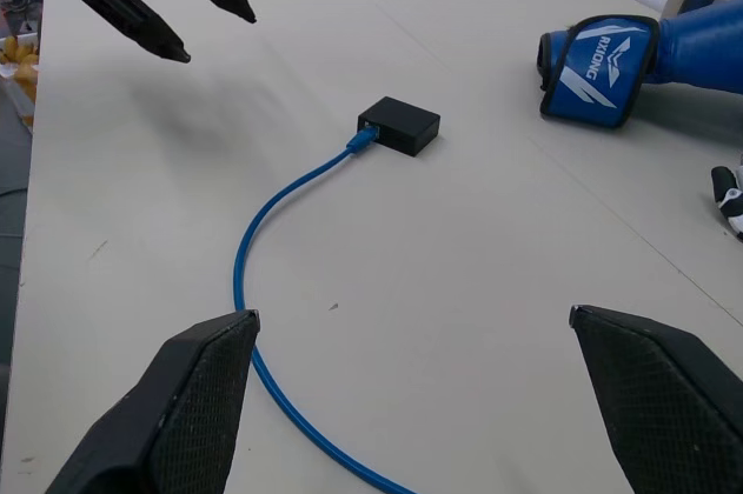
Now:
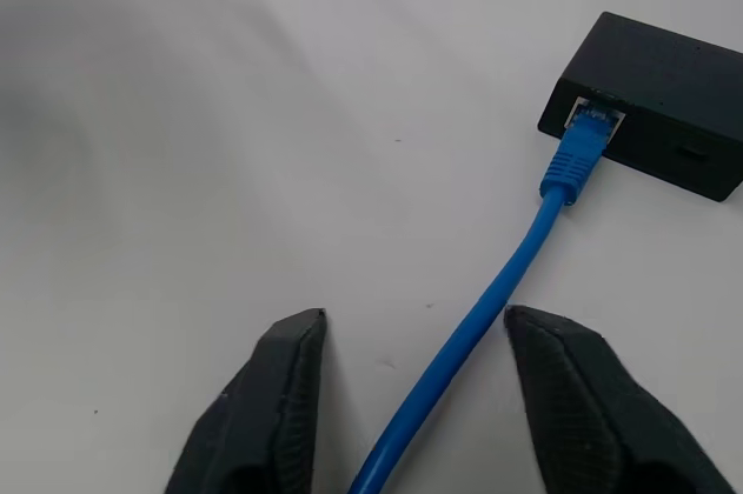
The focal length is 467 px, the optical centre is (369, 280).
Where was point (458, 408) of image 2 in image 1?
[303, 194]
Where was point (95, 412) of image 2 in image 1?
[186, 192]
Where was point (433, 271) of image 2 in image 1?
[306, 163]
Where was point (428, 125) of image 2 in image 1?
[317, 121]
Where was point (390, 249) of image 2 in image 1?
[292, 157]
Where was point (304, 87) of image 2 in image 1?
[269, 107]
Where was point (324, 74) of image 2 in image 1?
[278, 103]
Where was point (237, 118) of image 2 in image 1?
[240, 117]
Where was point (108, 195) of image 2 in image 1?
[189, 139]
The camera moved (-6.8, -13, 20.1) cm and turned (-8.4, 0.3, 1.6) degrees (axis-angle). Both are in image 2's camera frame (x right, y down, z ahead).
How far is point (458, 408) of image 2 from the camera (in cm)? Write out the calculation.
In image 1: (303, 194)
Lens distortion: small
Without the rotation = (303, 194) rotated by (8.4, -0.3, -1.6) degrees = (294, 123)
Shift in y = 123 - 408 = -285 px
Pixels from centre = 123 - 280 = -157 px
Depth = (focal length * move down - pixels from centre * move ahead) / shift = (467 * (-13) - (-157) * 20.1) / (-285) = (-6071 - (-3155.7)) / (-285) = -2915.3 / (-285) = 10.2 cm
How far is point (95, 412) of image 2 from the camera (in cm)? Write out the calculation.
In image 1: (186, 192)
Lens distortion: small
Without the rotation = (186, 192) rotated by (8.4, -0.3, -1.6) degrees = (173, 124)
Shift in y = 124 - 412 = -288 px
Pixels from centre = 124 - 280 = -156 px
Depth = (focal length * move down - pixels from centre * move ahead) / shift = (467 * (-13) - (-156) * 20.1) / (-288) = (-6071 - (-3135.6)) / (-288) = -2935.4 / (-288) = 10.2 cm
